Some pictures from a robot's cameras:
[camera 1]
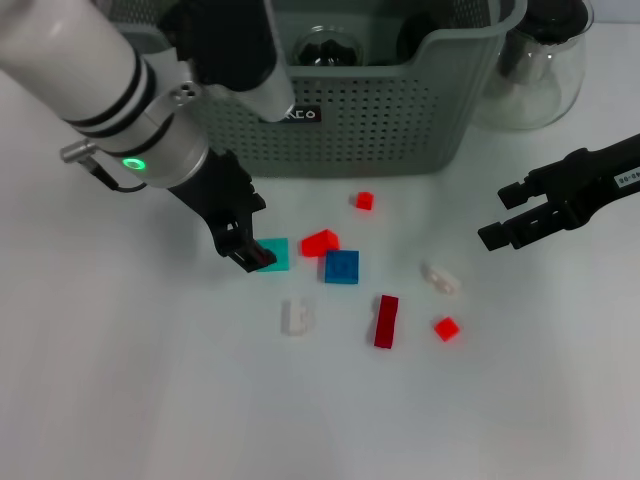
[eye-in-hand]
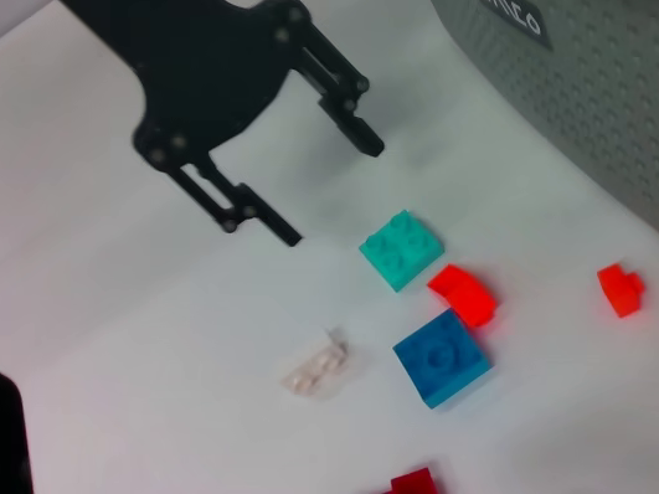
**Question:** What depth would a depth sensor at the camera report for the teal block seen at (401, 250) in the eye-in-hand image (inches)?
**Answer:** About 14.5 inches

